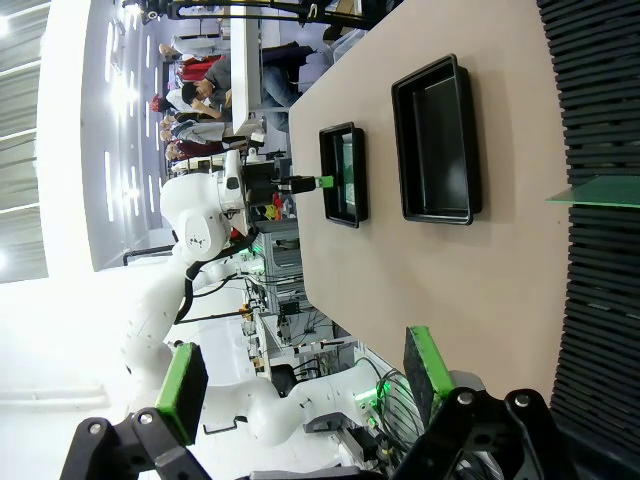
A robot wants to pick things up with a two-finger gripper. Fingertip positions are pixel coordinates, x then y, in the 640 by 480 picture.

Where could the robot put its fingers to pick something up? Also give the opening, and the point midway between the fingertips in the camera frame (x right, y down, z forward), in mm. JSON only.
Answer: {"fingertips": [[432, 237], [441, 192]], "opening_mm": 64, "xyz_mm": [150, -41, 453]}

